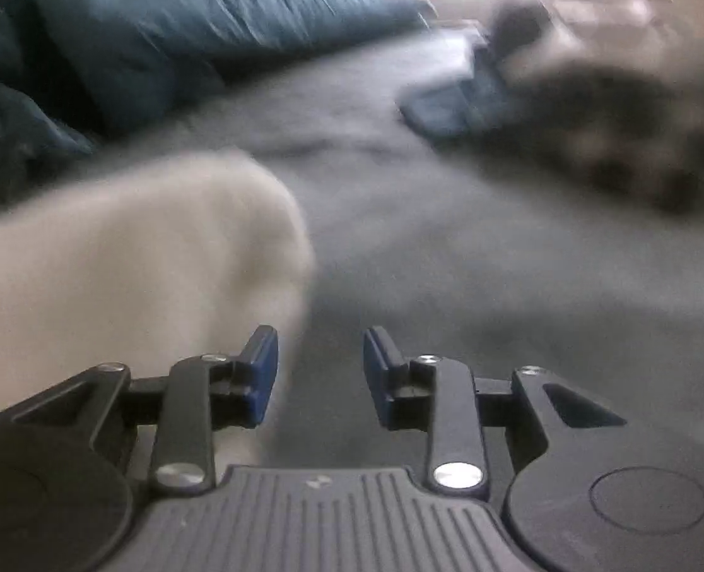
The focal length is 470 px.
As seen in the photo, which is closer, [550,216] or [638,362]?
[638,362]

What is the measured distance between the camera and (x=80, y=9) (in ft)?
1.690

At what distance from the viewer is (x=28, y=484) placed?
5.0cm

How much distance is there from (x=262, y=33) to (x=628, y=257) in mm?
765

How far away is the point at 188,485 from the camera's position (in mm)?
57

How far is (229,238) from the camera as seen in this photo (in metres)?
0.182

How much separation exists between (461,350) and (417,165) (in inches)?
9.21

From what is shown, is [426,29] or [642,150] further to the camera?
[426,29]

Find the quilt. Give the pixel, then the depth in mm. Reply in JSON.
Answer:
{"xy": [89, 45], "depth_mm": 529}

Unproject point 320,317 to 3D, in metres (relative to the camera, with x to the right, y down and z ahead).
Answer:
(-0.015, 0.015, 0.231)

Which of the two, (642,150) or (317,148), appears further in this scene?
(317,148)

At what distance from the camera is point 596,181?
1.025ft

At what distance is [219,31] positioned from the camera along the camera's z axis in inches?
26.61

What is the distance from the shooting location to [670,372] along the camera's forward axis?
0.162 metres

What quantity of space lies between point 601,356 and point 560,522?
0.150 meters

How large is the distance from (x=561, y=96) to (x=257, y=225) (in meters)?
0.292

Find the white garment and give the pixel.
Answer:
(77, 291)

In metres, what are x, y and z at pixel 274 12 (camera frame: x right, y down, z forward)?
(-0.144, -0.522, 0.789)

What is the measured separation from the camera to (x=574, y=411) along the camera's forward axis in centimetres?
7.7
